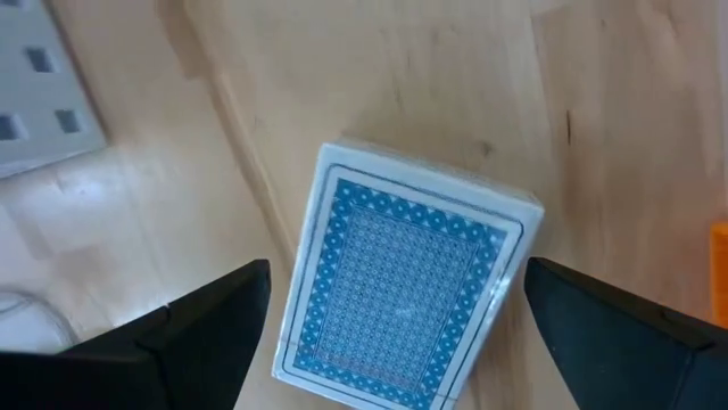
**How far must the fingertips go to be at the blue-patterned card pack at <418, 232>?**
1.5 centimeters.

